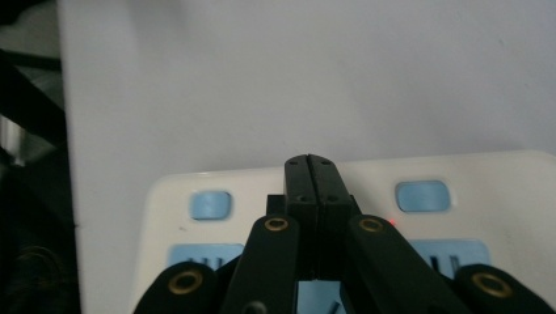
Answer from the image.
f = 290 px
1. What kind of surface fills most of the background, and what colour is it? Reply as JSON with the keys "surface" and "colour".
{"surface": "flat tabletop", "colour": "pale grey-white"}
2. Quick one: depth of the strip at (x=458, y=177) (centimeters)?
10.4 centimetres.
3. the depth at point (x=43, y=289) (centimeters)?
24.6 centimetres.
4. Does point (x=206, y=200) lie farther from the camera than point (x=129, y=209)? True or false?
False.
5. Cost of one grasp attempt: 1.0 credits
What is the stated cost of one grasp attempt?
1.0 credits
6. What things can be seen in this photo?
A black gripper with brass-coloured rings and a white device with blue parts that looks like a power strip.
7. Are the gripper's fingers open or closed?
Closed, fingertips together
